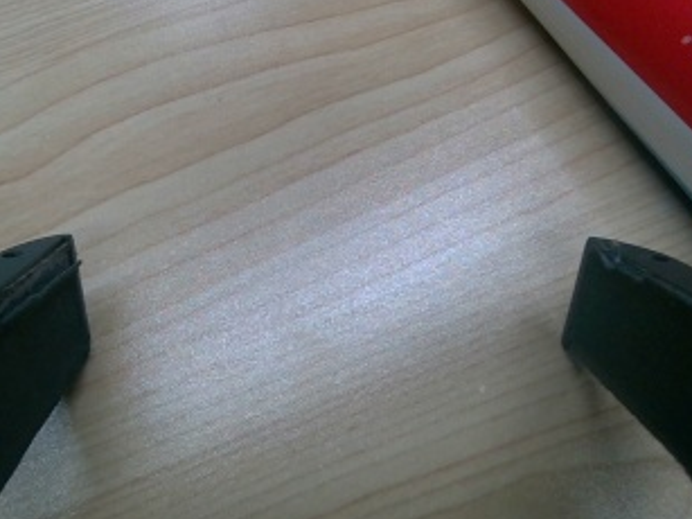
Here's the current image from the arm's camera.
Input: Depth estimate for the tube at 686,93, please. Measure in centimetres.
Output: 10.5 centimetres
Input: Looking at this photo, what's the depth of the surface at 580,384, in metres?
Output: 0.103 metres
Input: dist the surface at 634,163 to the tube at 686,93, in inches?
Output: 0.9 inches
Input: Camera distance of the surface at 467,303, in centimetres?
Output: 10.6 centimetres
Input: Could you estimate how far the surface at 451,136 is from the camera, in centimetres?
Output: 12.2 centimetres
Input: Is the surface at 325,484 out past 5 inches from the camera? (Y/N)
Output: N
